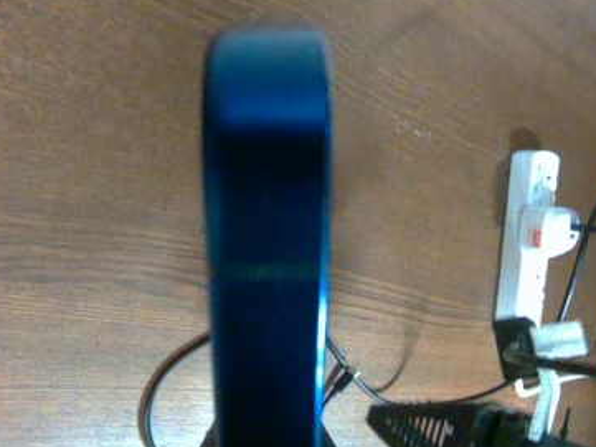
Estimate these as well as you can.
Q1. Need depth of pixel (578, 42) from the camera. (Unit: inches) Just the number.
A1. 25.1

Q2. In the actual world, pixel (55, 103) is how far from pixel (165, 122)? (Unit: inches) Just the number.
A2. 2.6

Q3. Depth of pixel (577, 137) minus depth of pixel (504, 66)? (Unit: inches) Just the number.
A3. 4.4

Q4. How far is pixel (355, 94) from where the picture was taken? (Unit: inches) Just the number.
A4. 16.9

